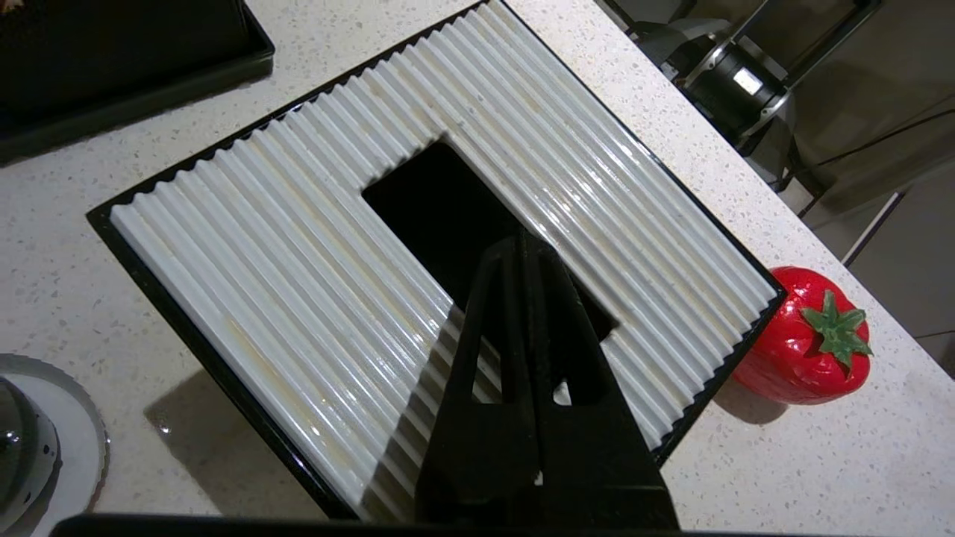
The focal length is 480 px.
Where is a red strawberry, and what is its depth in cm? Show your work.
Pixel: (805, 346)
Opposite edges: (789, 404), (834, 283)
Apparent size = √((834 - 789)² + (404 - 283)²) = 129 px
Actual size ≈ 7.1 cm
Depth = focal length × actual size / apparent size = 480 × 7.1 / 129 = 26.4 cm
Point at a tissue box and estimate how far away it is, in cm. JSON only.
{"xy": [312, 283], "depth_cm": 11.2}
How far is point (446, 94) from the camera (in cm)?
13.7
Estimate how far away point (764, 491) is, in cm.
27.8
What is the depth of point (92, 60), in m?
0.228
